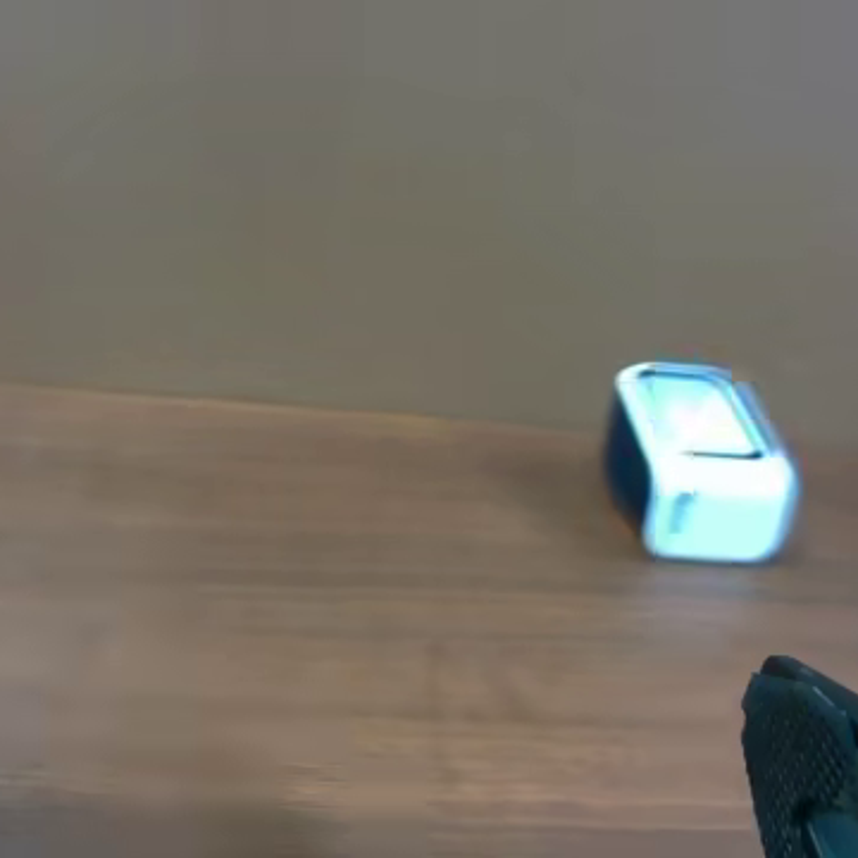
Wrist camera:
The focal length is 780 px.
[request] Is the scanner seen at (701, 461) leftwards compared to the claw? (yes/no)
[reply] no
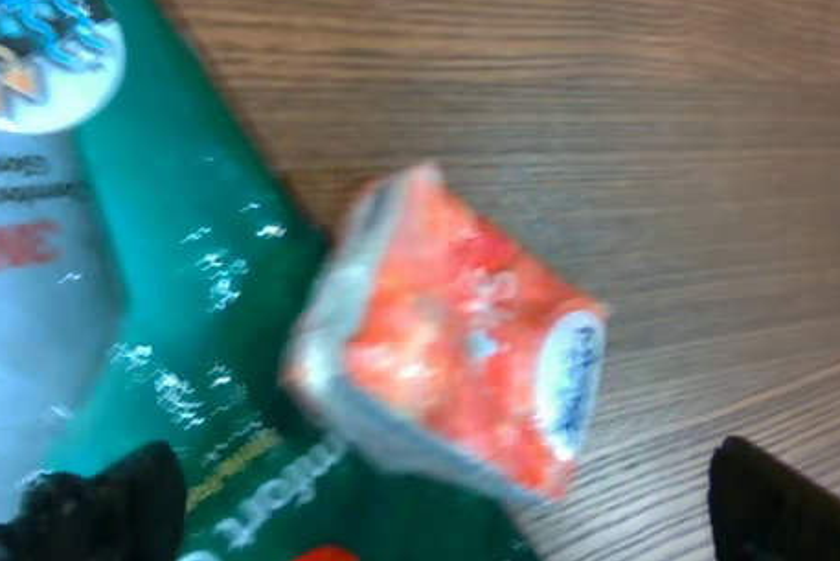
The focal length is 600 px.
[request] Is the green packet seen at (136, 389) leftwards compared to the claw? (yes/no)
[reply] yes
